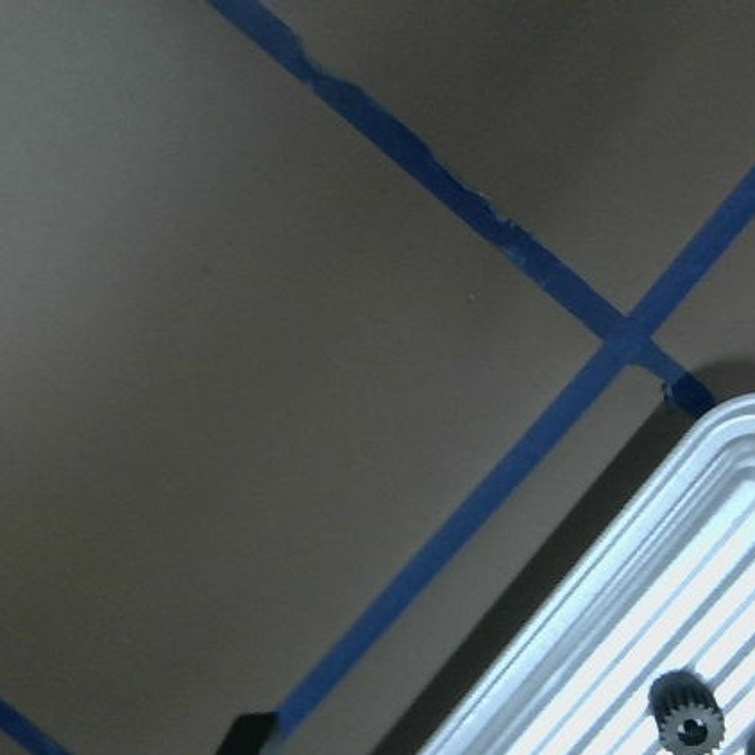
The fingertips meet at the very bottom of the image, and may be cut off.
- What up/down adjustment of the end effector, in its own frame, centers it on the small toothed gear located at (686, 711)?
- down 0.044 m
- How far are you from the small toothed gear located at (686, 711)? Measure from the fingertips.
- 0.125 m
